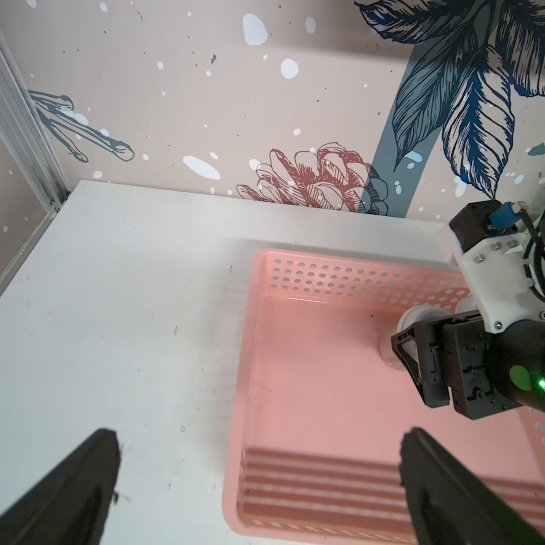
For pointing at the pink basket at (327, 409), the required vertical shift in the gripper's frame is down.
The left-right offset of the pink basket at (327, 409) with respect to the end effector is 3.0 inches right.
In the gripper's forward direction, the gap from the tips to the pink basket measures 7.0 inches.
